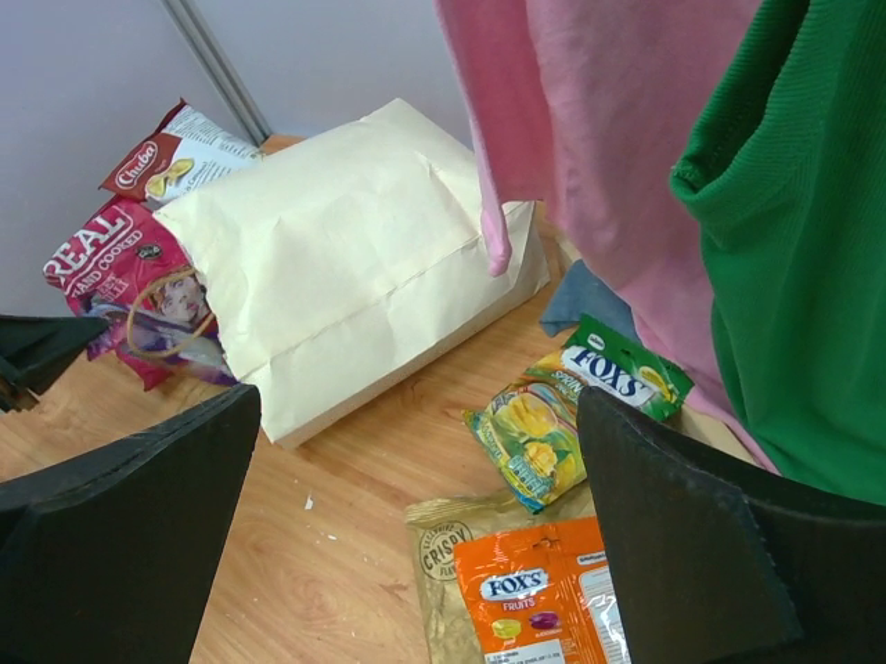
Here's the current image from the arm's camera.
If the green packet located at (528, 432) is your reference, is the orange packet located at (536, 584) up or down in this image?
Down.
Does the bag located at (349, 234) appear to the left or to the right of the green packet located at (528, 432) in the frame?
Left.
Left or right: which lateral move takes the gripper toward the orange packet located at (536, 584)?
Right.
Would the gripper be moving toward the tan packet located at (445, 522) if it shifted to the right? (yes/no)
Yes.
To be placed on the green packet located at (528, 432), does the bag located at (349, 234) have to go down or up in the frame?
Down.
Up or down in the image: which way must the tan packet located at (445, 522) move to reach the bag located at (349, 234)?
Up.
